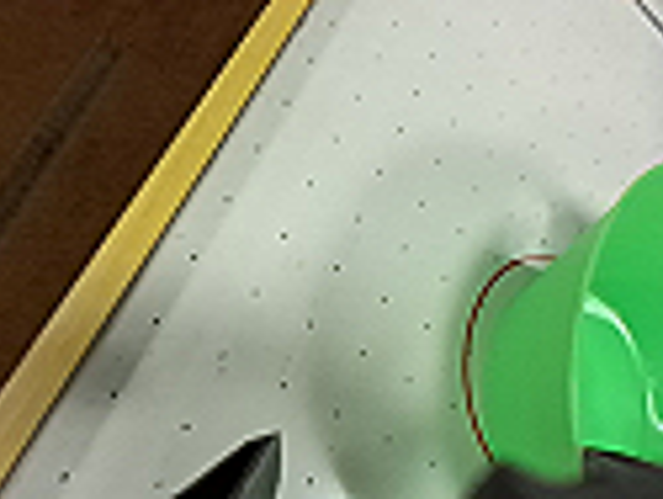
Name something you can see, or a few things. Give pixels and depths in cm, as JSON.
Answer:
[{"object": "green bowl", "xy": [644, 331], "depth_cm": 25.5}]

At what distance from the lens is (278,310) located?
179 mm

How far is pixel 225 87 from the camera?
16.9 centimetres

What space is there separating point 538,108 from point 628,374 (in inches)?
6.06

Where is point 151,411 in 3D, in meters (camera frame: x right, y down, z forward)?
(-0.057, 0.051, 0.154)

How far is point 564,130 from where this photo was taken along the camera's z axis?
0.28m

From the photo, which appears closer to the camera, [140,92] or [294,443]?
[294,443]

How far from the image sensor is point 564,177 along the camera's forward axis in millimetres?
268

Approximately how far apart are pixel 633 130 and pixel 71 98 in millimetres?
903

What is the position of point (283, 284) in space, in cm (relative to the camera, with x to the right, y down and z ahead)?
(-1.8, 1.3, 18.1)

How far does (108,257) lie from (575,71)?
0.930 ft

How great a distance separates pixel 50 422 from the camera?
14.2 centimetres

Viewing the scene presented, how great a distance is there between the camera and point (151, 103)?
0.95 meters

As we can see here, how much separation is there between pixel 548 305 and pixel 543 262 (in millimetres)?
94

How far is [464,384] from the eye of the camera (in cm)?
21.2

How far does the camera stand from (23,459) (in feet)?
0.45

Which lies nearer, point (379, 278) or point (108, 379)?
point (108, 379)

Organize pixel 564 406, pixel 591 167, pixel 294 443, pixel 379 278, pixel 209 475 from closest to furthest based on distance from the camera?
pixel 209 475
pixel 564 406
pixel 294 443
pixel 379 278
pixel 591 167
